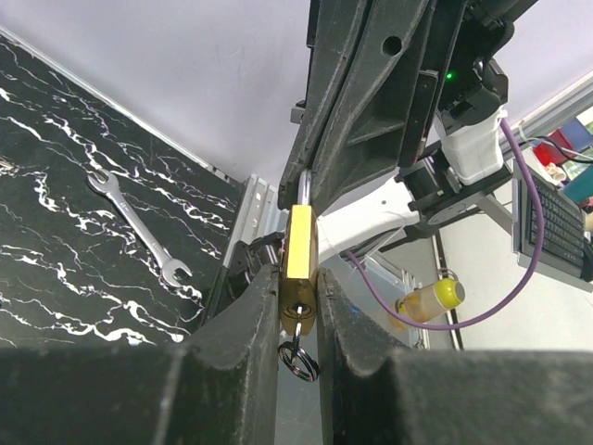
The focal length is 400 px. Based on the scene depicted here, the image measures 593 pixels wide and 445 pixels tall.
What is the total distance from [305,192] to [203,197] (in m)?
0.624

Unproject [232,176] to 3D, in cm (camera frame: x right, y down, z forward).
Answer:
(-13.8, -9.9, 86.8)

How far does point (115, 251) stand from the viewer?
0.578 metres

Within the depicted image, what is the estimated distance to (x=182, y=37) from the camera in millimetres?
672

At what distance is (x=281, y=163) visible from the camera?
0.851m

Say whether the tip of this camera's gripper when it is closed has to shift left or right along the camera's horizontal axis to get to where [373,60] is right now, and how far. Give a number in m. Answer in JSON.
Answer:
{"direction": "right", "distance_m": 0.032}

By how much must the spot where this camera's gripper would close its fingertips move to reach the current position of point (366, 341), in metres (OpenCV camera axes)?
(0.013, 0.004, -0.071)

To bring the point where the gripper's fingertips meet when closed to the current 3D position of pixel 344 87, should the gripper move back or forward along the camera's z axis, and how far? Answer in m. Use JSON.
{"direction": "forward", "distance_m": 0.021}

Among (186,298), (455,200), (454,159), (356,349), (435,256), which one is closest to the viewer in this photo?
(356,349)

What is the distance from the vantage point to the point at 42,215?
53.8 centimetres

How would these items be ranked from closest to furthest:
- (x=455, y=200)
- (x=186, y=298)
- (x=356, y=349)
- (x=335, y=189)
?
(x=356, y=349)
(x=335, y=189)
(x=455, y=200)
(x=186, y=298)

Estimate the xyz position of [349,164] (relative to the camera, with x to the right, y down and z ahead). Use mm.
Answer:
(25, -27, 186)

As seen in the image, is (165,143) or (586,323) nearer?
(165,143)

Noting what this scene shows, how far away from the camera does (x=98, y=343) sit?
1.633 feet

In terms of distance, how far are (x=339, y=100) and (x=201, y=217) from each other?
0.589 metres

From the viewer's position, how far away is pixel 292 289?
12.0 cm

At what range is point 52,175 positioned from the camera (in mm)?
577

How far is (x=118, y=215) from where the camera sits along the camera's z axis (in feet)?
2.009

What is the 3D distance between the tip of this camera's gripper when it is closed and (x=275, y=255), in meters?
0.436

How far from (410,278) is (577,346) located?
1.550 m

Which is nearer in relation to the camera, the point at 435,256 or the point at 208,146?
the point at 208,146

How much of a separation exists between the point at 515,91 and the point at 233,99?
50.4 centimetres

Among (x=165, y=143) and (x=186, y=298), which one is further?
(x=165, y=143)

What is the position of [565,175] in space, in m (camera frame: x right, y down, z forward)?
(1.935, -0.336, 2.814)

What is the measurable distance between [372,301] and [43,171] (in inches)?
27.20

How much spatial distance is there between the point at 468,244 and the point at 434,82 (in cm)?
319.7

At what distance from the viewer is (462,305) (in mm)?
2810
